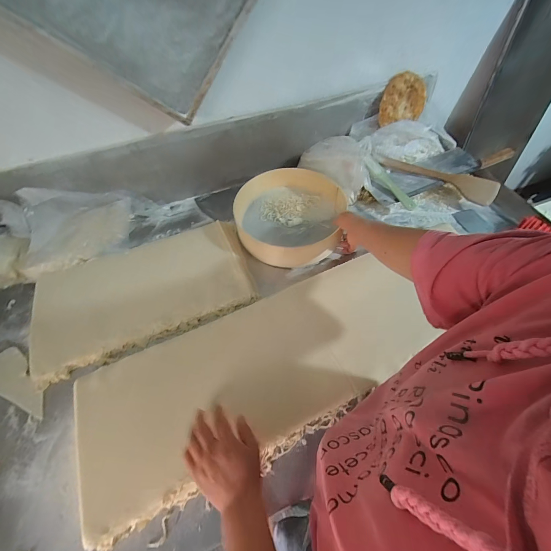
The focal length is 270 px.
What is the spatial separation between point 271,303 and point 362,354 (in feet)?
0.684

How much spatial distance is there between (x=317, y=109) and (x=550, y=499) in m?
0.843

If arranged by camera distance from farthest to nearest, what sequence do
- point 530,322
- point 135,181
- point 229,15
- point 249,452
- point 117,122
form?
point 135,181 > point 117,122 > point 229,15 > point 249,452 > point 530,322

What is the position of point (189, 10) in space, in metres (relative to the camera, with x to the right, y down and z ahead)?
(-0.155, -0.476, 0.491)

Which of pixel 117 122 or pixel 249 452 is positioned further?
pixel 117 122

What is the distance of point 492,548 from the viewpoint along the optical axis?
130 mm

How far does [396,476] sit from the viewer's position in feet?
0.740

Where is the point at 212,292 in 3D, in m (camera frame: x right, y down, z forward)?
(-0.143, 0.039, 0.624)

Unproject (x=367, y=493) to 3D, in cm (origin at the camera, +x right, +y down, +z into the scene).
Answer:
(8.2, 19.3, 24.3)

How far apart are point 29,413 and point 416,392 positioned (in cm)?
66.5

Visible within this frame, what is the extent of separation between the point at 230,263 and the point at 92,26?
47.8cm

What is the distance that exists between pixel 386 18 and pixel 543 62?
597 mm

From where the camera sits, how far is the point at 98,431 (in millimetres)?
488

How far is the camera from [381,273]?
2.006 feet

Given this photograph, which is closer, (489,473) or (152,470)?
(489,473)

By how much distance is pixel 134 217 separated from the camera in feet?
2.537

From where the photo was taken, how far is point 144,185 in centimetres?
75.7

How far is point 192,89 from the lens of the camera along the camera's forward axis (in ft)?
1.886

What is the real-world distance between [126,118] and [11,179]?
0.965 feet

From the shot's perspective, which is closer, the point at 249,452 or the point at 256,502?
the point at 256,502

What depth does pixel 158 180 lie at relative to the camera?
0.765 metres

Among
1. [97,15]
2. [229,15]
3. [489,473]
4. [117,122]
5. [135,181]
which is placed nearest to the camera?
[489,473]

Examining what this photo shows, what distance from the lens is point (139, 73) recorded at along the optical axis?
51.7cm
